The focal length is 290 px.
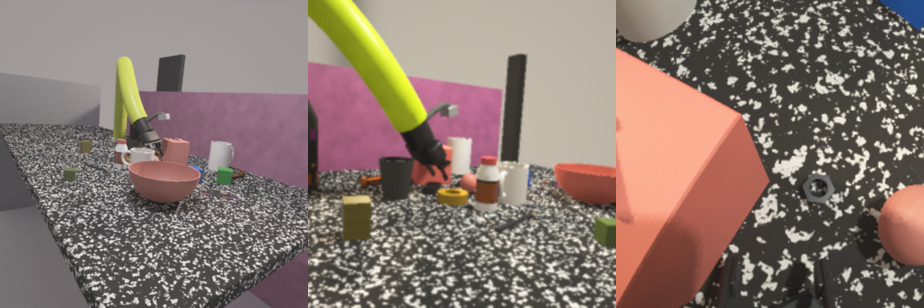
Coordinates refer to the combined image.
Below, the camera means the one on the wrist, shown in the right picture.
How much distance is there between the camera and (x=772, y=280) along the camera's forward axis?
0.156 meters

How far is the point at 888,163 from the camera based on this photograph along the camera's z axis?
0.170 meters

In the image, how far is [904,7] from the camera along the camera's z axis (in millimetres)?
193

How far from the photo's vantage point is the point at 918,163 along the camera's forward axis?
16.8 centimetres

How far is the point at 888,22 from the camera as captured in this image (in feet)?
0.669

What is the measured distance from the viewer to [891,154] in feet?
0.564

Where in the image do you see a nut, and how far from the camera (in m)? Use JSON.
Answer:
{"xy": [821, 181], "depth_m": 0.166}

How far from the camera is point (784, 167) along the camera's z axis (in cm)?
17.5

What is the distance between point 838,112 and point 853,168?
0.038 metres

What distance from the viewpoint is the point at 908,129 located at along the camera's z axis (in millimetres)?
176

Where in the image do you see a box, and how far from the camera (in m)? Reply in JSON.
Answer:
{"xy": [650, 191], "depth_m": 0.081}

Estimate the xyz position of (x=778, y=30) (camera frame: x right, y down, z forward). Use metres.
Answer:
(0.006, -0.094, 0.208)

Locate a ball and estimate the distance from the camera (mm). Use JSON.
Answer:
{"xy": [916, 225], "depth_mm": 119}

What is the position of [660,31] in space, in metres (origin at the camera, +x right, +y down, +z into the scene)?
(-0.088, -0.100, 0.213)
